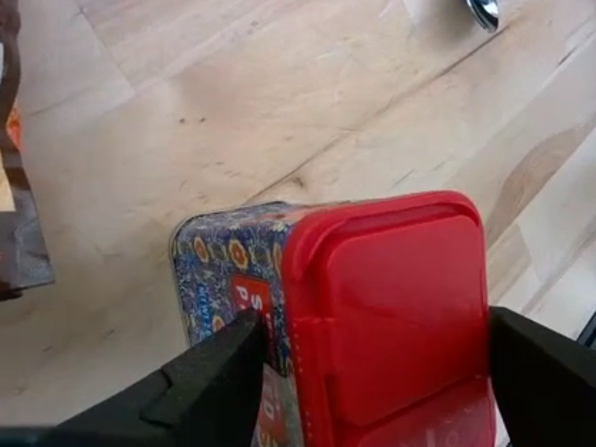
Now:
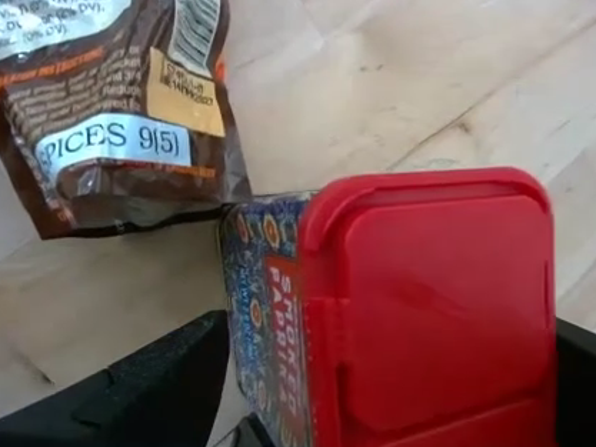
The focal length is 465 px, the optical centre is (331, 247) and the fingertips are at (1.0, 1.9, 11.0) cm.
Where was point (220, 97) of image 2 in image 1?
[9, 162]
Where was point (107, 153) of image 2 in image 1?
out of view
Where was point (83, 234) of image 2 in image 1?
out of view
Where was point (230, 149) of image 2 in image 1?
[23, 222]
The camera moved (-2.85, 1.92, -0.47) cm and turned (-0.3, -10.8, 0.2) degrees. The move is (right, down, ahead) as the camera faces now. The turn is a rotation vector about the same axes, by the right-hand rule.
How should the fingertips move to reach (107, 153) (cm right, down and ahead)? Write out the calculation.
Same point in image 1: out of view, so can't triangulate
Estimated depth ≈ 9.2 cm
Right of the camera = (x - centre x) * depth / focal length = (107 - 331) * 9.2 / 465 = -4.4 cm
Down from the camera = (y - centre y) * depth / focal length = (153 - 247) * 9.2 / 465 = -1.9 cm
From the fingertips = (right, down, depth) - fingertips = (-4.4, -1.9, 9.2) - (1.0, 1.9, 11.0) = (-5.4, -3.8, -1.8) cm
Is that point where the fingertips would close? no
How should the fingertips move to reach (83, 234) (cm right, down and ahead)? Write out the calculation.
Same point in image 1: out of view, so can't triangulate
Estimated depth ≈ 11.6 cm
Right of the camera = (x - centre x) * depth / focal length = (83 - 331) * 11.6 / 465 = -6.2 cm
Down from the camera = (y - centre y) * depth / focal length = (234 - 247) * 11.6 / 465 = -0.3 cm
From the fingertips = (right, down, depth) - fingertips = (-6.2, -0.3, 11.6) - (1.0, 1.9, 11.0) = (-7.2, -2.2, 0.6) cm
Is that point where the fingertips would close? no
